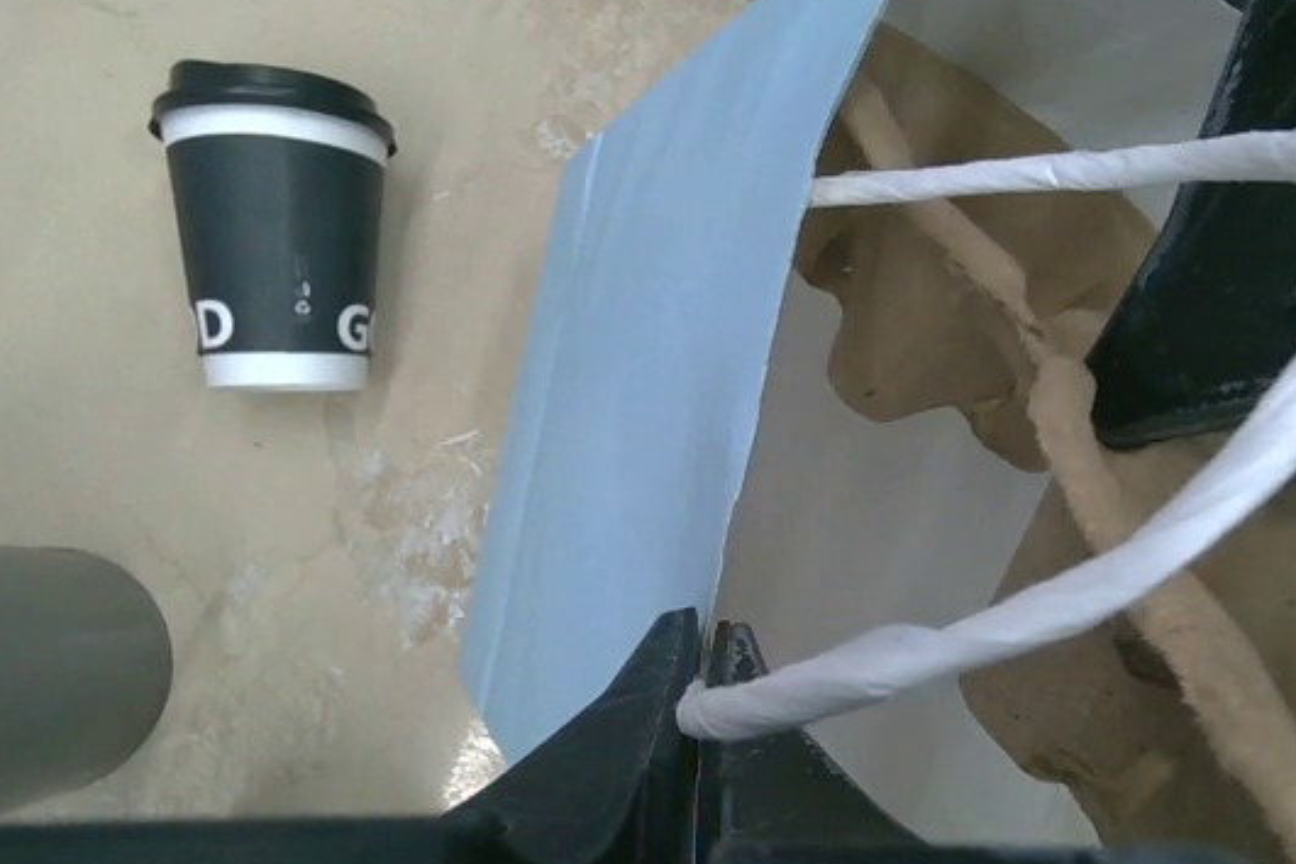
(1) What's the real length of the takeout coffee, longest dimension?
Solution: 12.0 cm
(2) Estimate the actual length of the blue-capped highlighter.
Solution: Blue-capped highlighter not found
